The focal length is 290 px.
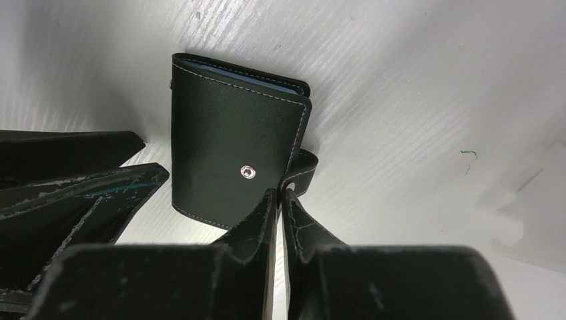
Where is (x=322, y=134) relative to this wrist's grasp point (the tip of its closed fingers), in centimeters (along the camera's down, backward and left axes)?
(-3.3, -2.1, -2.6)

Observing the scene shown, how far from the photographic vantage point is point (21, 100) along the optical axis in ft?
0.614

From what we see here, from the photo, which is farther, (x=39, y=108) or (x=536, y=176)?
(x=39, y=108)

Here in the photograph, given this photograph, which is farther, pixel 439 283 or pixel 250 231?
pixel 250 231

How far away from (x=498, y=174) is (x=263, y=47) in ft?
0.507

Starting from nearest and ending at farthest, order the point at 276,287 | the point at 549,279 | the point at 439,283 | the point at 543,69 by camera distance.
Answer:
the point at 439,283 → the point at 276,287 → the point at 543,69 → the point at 549,279

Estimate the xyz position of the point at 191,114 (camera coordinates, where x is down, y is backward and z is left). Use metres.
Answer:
(-0.025, -0.155, 0.048)

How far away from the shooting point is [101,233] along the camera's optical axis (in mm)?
154

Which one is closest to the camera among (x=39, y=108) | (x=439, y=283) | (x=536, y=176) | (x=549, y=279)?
(x=439, y=283)

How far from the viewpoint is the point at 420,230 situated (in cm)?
20.0

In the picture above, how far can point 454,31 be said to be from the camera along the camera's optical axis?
133mm

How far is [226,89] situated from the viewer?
0.142 m

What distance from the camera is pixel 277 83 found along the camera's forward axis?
0.153 metres

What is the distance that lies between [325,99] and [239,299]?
0.432 ft

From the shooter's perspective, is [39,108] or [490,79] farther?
[39,108]

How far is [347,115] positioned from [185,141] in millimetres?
93

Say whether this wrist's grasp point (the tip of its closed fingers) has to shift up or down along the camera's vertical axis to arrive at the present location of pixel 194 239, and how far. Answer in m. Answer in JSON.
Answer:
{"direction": "down", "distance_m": 0.049}

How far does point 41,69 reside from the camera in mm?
173

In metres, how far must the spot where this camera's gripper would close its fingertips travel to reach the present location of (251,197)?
0.031

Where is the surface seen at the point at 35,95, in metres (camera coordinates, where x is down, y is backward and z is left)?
(-0.042, -0.184, 0.158)

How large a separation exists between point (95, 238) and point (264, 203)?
0.100 metres

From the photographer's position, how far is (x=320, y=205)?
0.656ft

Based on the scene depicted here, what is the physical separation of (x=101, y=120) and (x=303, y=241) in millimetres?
171

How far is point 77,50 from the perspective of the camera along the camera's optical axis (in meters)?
0.164

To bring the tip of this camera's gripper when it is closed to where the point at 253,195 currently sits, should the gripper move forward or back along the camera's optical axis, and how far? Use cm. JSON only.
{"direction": "forward", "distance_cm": 2.5}

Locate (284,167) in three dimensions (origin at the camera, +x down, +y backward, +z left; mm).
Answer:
(4, -160, -1)

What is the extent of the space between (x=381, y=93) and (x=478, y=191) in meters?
0.091
